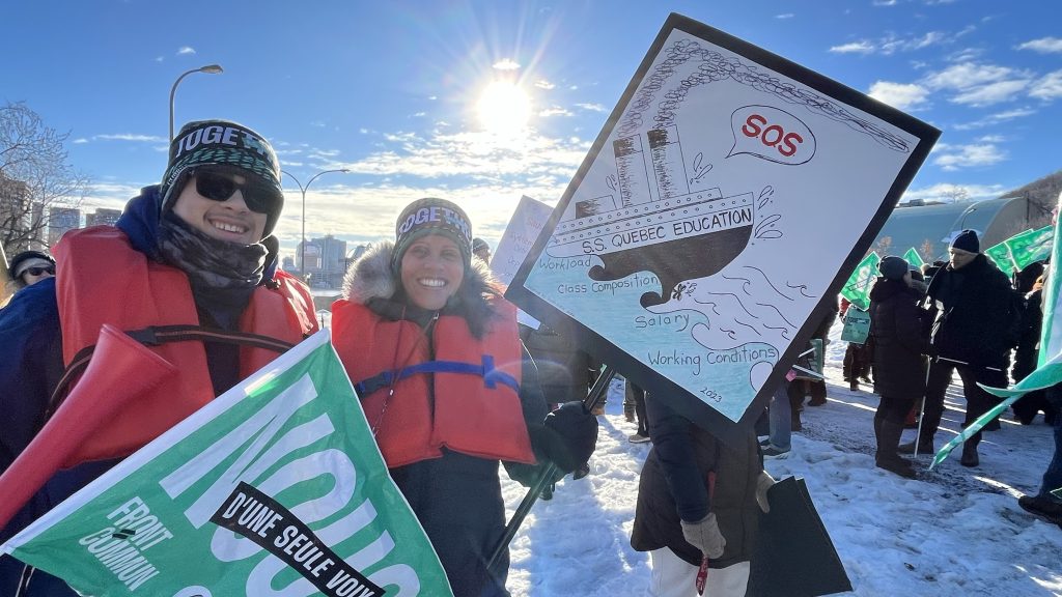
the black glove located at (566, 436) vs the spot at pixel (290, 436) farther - The black glove located at (566, 436)
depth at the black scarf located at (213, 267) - 1.18 m
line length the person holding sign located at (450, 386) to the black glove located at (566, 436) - 0.27 m
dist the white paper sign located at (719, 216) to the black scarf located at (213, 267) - 0.91 m
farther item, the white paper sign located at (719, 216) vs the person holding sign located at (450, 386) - The person holding sign
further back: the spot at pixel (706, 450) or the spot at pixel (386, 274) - The spot at pixel (706, 450)
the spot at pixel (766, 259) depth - 1.11 m
